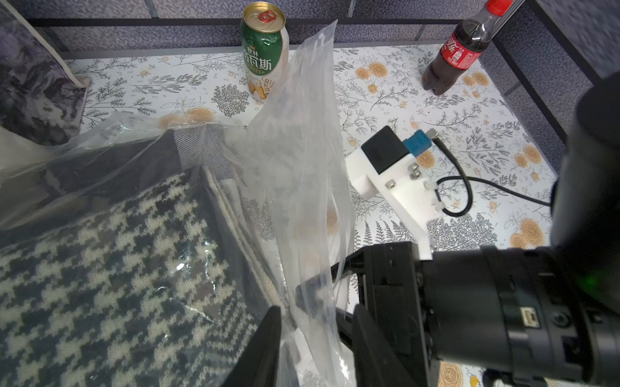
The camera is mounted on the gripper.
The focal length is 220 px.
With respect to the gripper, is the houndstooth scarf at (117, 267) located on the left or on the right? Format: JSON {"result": "left"}
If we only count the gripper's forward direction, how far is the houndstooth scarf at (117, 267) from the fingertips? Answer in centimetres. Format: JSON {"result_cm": 6.6}
